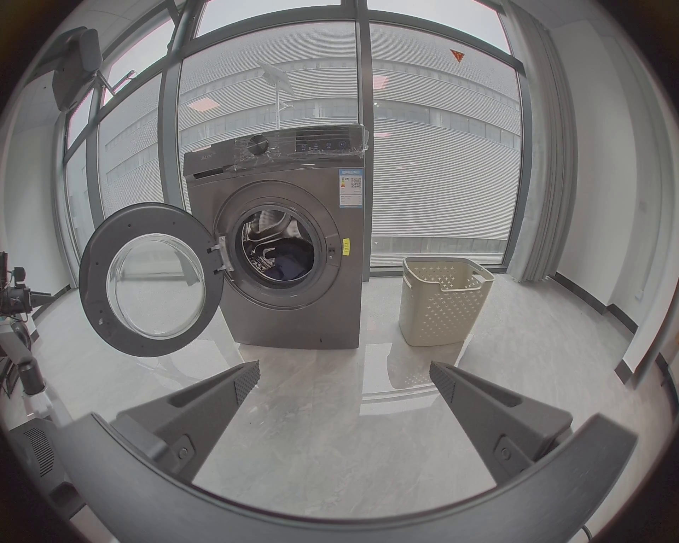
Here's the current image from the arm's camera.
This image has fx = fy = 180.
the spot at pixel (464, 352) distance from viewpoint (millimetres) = 704
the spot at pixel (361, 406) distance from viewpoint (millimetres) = 541
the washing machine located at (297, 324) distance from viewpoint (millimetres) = 706
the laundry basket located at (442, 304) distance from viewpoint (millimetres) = 652
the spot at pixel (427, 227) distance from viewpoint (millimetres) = 1298
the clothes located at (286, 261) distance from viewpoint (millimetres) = 724
